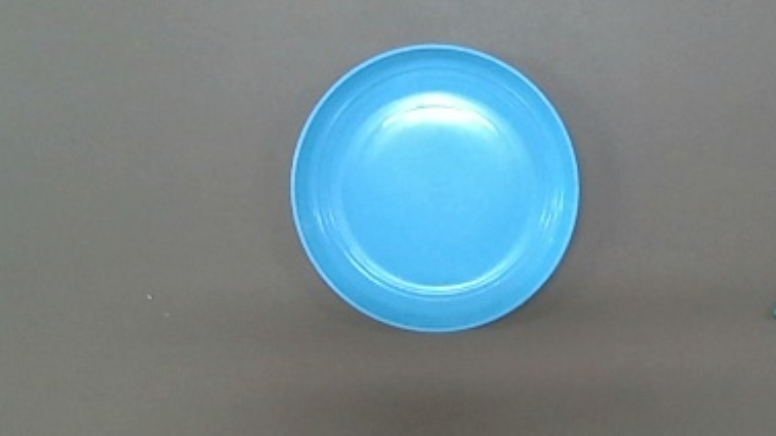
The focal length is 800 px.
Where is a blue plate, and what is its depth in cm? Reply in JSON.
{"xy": [435, 189], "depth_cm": 56.0}
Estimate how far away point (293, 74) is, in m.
0.56
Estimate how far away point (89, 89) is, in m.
0.56
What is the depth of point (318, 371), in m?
0.58
